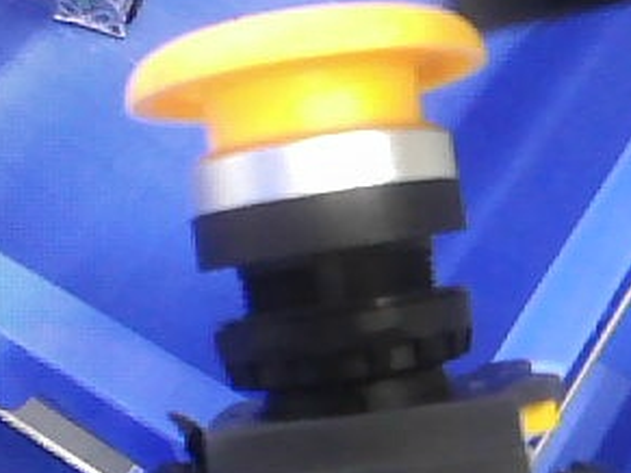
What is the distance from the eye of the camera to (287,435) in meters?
0.111

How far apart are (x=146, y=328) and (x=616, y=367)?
0.673m

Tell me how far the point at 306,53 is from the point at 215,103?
1.4cm

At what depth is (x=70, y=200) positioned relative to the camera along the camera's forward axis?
432 millimetres

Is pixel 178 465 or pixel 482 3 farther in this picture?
pixel 482 3

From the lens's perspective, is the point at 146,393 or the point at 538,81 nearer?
the point at 146,393

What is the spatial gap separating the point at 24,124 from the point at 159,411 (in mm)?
264

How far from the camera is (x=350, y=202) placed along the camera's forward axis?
0.110 meters

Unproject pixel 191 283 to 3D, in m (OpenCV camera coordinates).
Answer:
(-0.048, 0.018, 0.414)

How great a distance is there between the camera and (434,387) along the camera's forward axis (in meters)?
0.115

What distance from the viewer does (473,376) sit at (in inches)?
4.86

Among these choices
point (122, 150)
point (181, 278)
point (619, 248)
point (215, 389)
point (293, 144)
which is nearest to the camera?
point (293, 144)

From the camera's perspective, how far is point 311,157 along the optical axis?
4.31 inches

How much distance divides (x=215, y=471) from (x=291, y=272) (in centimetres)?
2.3

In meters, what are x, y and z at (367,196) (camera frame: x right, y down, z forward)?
(0.005, -0.004, 0.111)

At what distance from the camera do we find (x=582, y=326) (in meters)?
0.229

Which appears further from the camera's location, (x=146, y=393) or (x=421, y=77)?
(x=146, y=393)

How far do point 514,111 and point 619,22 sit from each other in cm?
6.7

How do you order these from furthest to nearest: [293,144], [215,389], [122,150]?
[122,150]
[215,389]
[293,144]

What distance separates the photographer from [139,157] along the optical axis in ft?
1.452

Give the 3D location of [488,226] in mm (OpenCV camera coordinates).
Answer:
(70, -4, 426)

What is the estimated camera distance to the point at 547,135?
17.56 inches
